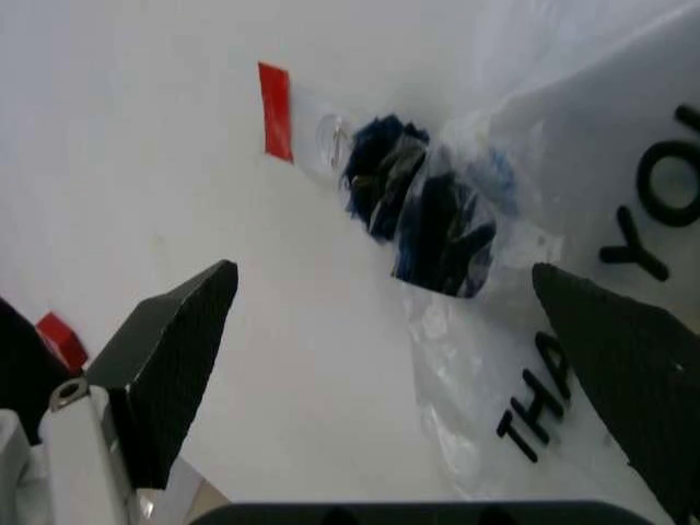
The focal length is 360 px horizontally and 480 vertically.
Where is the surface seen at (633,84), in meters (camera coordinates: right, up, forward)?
(0.098, 0.046, 0.117)

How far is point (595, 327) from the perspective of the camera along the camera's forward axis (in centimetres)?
8.9

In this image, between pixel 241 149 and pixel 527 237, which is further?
pixel 241 149

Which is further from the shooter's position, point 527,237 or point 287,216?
point 287,216

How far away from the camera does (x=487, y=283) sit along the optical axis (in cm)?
19.0

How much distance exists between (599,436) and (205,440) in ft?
2.105

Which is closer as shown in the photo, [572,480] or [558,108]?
[558,108]

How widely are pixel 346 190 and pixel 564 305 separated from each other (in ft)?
0.461

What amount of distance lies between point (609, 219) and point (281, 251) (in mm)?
239

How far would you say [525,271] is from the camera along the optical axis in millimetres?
178

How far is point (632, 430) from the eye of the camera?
0.263 feet

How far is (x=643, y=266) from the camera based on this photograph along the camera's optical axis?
0.485 feet

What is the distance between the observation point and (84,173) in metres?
0.431

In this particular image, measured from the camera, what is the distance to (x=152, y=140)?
0.338 meters

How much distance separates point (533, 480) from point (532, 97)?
0.158 m

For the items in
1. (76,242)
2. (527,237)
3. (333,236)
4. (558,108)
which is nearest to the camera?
(558,108)

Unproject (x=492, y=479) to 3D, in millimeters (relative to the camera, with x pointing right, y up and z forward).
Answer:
(91, -98, 216)

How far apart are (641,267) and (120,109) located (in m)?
0.410

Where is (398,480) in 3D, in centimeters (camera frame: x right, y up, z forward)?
(6.0, -17.8, 39.2)

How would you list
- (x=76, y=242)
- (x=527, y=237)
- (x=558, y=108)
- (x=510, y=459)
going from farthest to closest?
(x=76, y=242) > (x=510, y=459) > (x=527, y=237) > (x=558, y=108)

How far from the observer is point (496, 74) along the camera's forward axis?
0.544 feet

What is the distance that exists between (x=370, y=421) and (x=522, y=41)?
293 mm

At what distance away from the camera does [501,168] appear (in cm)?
16.0
